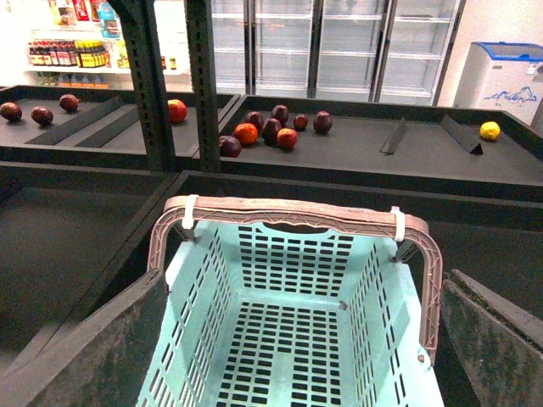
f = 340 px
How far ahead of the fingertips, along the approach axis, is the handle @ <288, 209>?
209 mm
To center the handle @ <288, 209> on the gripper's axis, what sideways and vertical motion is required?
9 mm to the right, 98 mm down
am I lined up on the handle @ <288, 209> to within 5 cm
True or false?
false
